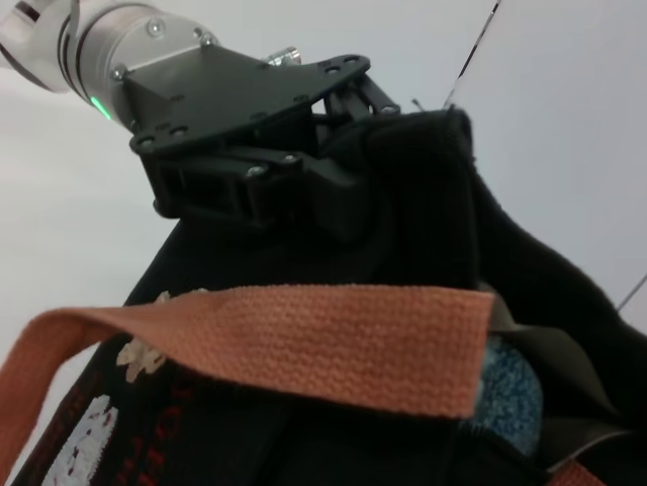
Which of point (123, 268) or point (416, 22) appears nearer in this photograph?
point (123, 268)

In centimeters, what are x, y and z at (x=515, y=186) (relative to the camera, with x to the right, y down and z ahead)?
(19.7, -6.2, 65.7)

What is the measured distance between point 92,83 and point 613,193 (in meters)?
0.45

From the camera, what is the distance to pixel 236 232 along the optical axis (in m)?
0.18

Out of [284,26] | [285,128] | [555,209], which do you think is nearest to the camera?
[285,128]

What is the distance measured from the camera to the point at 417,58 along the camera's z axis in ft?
2.50

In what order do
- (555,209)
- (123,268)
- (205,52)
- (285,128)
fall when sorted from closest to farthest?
(285,128), (205,52), (123,268), (555,209)

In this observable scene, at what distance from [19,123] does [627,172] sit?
567 mm

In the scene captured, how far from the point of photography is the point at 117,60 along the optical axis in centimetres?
23.7

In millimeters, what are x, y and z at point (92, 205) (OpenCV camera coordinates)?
(-213, -36, 552)

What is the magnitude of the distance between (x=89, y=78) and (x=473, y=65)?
1.941ft

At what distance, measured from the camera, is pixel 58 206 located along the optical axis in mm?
535

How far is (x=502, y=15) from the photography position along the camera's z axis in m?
0.72

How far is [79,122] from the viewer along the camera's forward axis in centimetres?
64.5

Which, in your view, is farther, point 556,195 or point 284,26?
point 284,26

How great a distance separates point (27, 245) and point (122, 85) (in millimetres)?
302

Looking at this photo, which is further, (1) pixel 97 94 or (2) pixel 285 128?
(1) pixel 97 94

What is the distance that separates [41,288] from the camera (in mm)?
459

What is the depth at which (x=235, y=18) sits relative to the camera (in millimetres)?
698

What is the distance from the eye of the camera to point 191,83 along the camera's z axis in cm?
21.5

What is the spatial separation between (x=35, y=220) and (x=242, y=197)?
40.8 cm

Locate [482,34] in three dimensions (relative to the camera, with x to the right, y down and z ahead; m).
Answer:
(0.185, -0.255, 0.749)

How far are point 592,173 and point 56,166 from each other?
1.621ft
